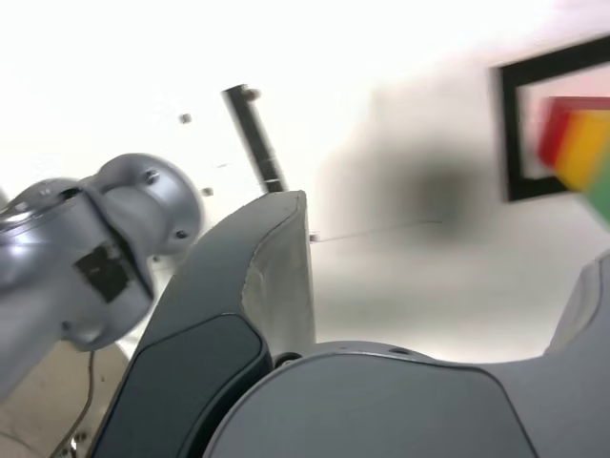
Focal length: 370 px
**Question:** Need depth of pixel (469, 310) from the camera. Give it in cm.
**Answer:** 35.8cm

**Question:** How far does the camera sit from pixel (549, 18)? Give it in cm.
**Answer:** 22.9cm

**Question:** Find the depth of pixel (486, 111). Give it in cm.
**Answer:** 26.3cm

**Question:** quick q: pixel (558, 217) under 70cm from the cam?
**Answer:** yes

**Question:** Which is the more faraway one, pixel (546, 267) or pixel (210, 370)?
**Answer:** pixel (546, 267)

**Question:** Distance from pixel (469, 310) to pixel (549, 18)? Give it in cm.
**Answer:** 24.6cm

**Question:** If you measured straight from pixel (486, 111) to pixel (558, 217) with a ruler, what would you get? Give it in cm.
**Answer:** 10.8cm

